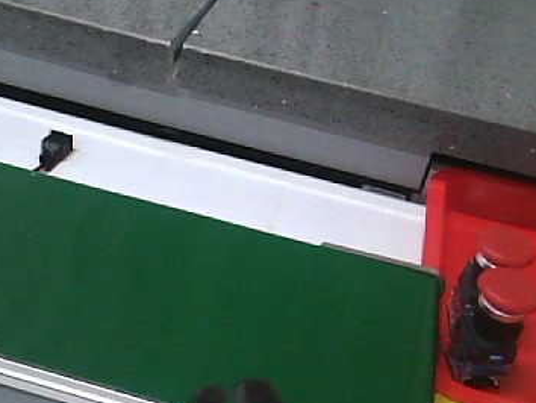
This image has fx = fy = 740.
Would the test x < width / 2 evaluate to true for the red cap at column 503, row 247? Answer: no
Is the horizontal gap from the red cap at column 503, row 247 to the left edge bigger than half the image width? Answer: yes
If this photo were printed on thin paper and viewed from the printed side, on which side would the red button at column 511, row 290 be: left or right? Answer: right
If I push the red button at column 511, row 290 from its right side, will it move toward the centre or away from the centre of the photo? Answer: toward the centre
